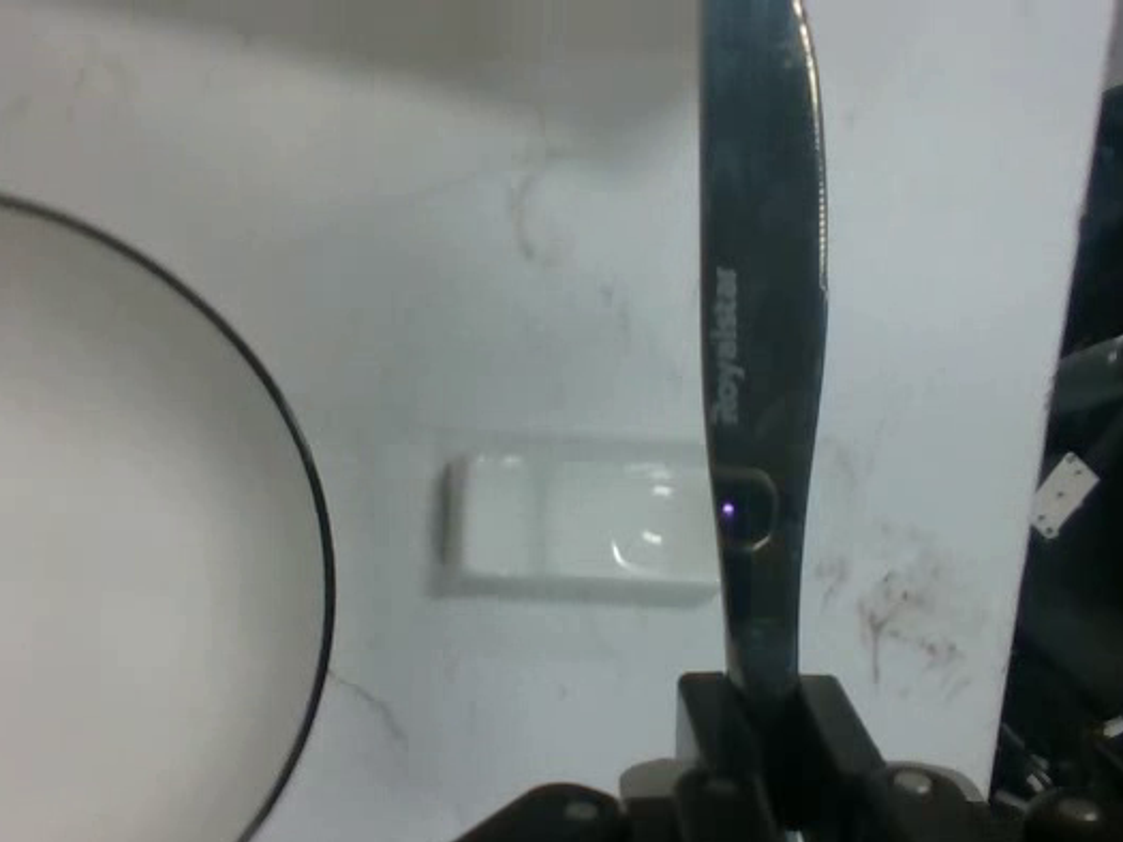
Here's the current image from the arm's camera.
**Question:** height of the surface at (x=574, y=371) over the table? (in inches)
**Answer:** 0.0 inches

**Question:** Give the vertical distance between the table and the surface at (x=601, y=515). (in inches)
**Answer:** 0.6 inches

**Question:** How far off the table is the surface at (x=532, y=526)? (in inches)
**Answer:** 0.6 inches

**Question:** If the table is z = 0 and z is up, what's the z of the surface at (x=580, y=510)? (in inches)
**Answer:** 0.6 inches

